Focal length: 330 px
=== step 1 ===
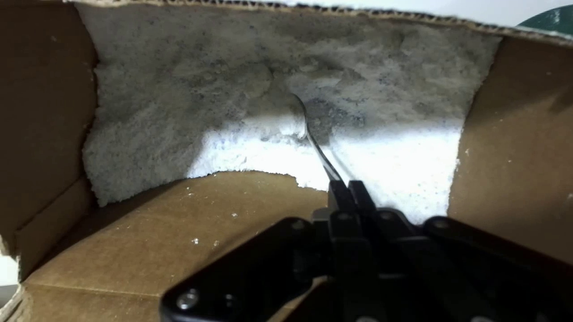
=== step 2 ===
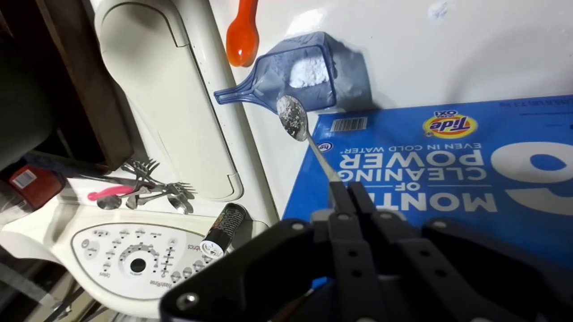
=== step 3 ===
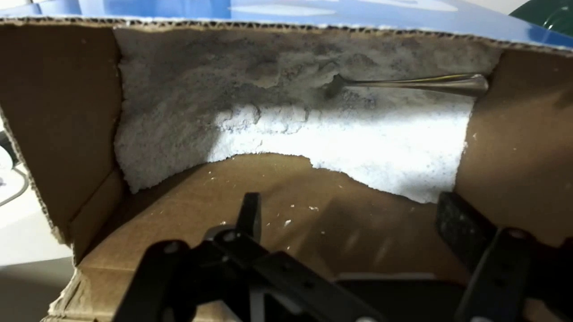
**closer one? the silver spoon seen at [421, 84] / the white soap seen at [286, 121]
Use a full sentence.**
Between the silver spoon seen at [421, 84] and the white soap seen at [286, 121], the one that comes first in depth is the silver spoon.

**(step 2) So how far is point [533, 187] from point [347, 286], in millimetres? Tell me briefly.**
Straight-line distance, point [533, 187] to point [347, 286]: 228 mm.

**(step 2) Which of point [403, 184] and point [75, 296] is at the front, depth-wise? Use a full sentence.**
Point [403, 184] and point [75, 296] differ in depth, and the closer of them is point [403, 184].

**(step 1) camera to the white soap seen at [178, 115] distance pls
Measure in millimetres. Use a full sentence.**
The distance from the camera to the white soap seen at [178, 115] is 302 mm.

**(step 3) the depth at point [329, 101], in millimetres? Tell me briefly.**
From the lens, point [329, 101] is about 318 mm away.

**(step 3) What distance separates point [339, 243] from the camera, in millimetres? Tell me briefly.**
The photo places point [339, 243] at a depth of 253 mm.

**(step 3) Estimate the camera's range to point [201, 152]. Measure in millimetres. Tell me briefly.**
From the lens, point [201, 152] is about 330 mm away.

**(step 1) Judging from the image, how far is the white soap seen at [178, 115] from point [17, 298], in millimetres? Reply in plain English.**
Straight-line distance, the white soap seen at [178, 115] to point [17, 298]: 175 mm.

